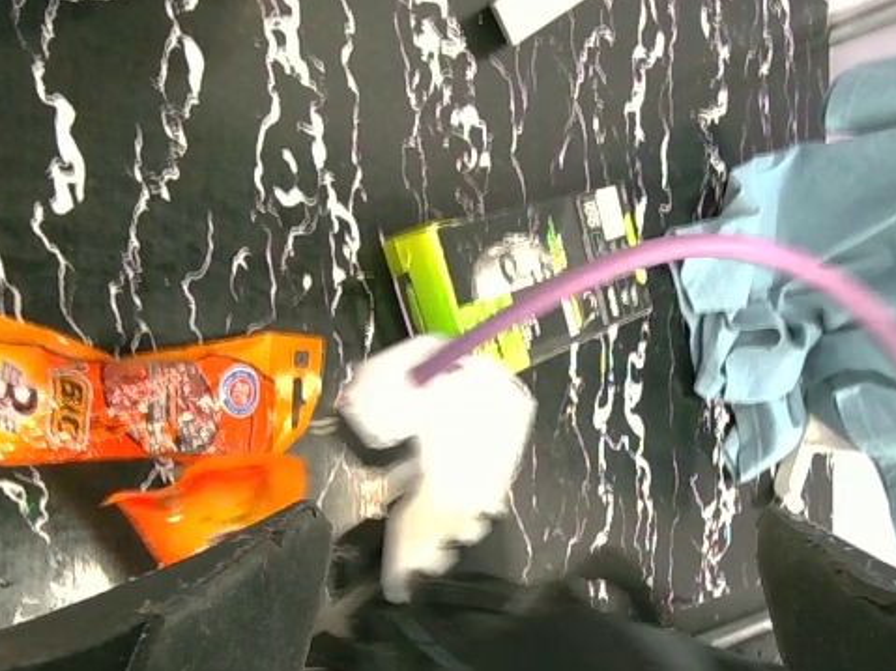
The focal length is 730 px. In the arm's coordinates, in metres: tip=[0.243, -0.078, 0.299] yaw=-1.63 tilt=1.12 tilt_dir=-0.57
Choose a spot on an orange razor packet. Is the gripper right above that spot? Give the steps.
Orange razor packet: at (40, 395)
Spot straight below the gripper: (219, 481)
Offset right in the image ≈ -0.044 m
Offset up in the image ≈ 0.033 m
Image right, in the arm's axes = (cos(yaw), sin(yaw)) = (cos(-1.63), sin(-1.63)) = (-0.059, -0.998)
Image up, in the arm's axes = (-sin(yaw), cos(yaw)) = (0.998, -0.059)
Move = offset right · image right + offset up · image up = -0.044 · (-0.059, -0.998) + 0.033 · (0.998, -0.059) = (0.036, 0.042) m
Goal = tip + move = (0.243, -0.078) + (0.036, 0.042) = (0.279, -0.036) m
Length of the move = √(0.036² + 0.042²) = 0.055 m
Lined up (within 0.02 m)? 0.055 ≥ 0.02, so no
